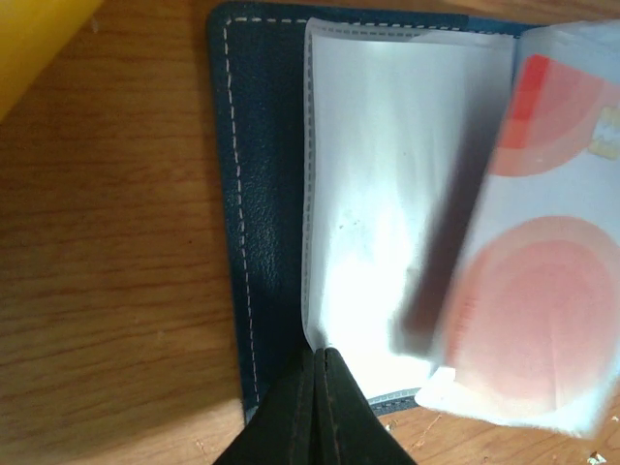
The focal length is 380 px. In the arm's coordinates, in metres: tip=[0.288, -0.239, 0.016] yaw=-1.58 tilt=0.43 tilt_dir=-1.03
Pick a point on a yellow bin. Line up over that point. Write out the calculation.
Yellow bin: at (35, 26)
Where the gripper would land: (309, 367)
Gap right in the picture ≈ -0.051 m
Gap up in the picture ≈ 0.076 m
Picture right, in the arm's axes = (cos(yaw), sin(yaw)) = (cos(-1.58), sin(-1.58)) = (-0.009, -1.000)
Picture up, in the arm's axes = (-sin(yaw), cos(yaw)) = (1.000, -0.009)
Move = gap right × picture right + gap up × picture up = -0.051 × (-0.009, -1.000) + 0.076 × (1.000, -0.009) = (0.076, 0.050) m
New position = tip + move = (0.288, -0.239) + (0.076, 0.050) = (0.364, -0.189) m
Length of the move = √(0.076² + 0.050²) = 0.091 m
Lined up before moving (within 0.02 m)? 0.091 ≥ 0.02, so no
